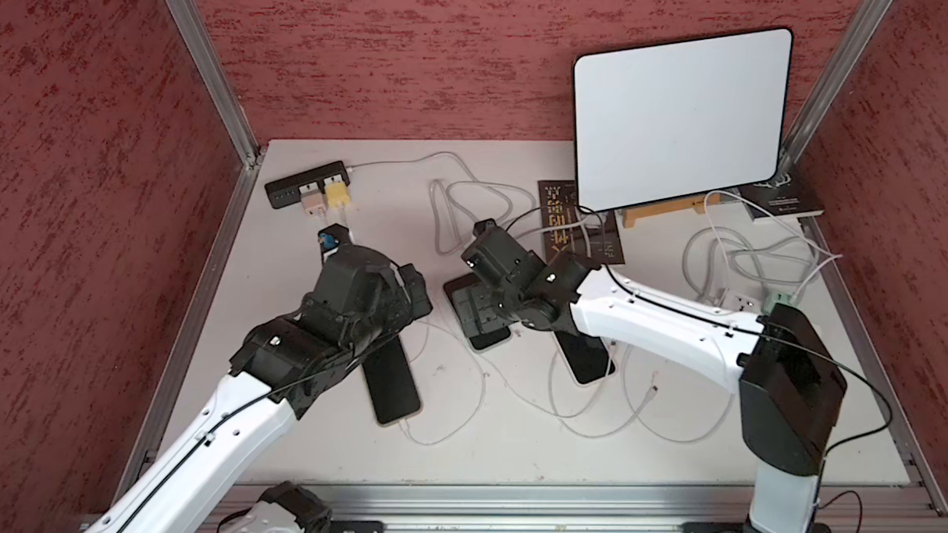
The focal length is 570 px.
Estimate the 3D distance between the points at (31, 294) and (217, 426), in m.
0.41
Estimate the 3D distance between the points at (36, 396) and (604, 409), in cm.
76.2
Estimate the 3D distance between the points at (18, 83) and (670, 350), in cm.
78.8
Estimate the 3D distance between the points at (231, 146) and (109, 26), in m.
0.42
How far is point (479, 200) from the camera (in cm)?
115.9
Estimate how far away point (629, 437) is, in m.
0.86
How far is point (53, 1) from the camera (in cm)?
71.5
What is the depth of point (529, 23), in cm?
102.8
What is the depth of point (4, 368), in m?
0.65
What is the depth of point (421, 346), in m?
0.94
